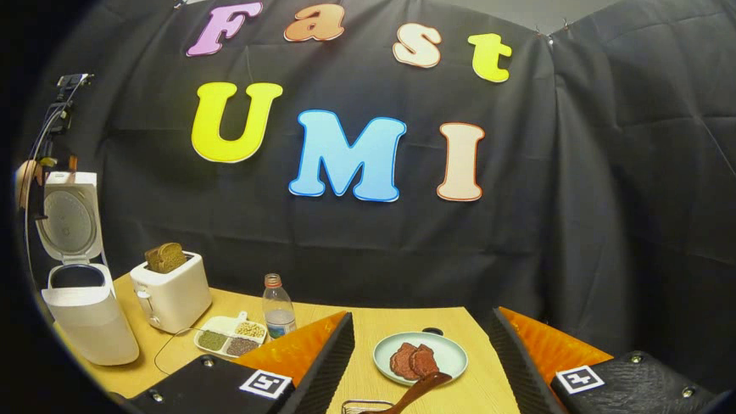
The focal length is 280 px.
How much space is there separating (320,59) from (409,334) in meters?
0.953

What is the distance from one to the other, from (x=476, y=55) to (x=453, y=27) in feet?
0.559

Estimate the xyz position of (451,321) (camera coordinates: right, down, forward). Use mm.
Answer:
(205, 345, 635)

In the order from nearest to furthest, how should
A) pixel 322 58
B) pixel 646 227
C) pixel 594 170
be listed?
pixel 646 227
pixel 594 170
pixel 322 58

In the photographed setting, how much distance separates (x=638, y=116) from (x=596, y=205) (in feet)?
1.190

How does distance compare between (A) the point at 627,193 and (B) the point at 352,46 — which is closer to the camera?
(A) the point at 627,193

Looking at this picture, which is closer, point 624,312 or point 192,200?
point 624,312

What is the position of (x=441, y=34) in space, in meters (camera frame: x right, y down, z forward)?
(0.239, -0.732, 0.801)

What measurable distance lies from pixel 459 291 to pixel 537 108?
0.815 metres

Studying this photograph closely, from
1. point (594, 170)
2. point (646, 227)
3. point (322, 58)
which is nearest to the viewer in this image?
point (646, 227)

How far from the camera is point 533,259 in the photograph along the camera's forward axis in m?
0.813

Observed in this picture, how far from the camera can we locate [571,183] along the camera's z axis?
734 millimetres

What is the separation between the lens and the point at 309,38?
2.572 feet

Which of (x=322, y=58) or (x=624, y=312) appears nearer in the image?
(x=624, y=312)

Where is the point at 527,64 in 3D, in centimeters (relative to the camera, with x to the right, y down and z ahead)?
(60.6, -64.9, 80.8)

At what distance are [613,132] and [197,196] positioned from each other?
4.564 ft

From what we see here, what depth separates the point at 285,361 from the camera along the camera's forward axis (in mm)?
92

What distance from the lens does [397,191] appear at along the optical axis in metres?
0.826

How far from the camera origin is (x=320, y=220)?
0.829 metres

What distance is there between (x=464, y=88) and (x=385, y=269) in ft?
2.405

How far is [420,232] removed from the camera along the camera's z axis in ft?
2.732

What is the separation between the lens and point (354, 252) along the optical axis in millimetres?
833

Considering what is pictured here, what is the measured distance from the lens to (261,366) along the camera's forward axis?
85 mm
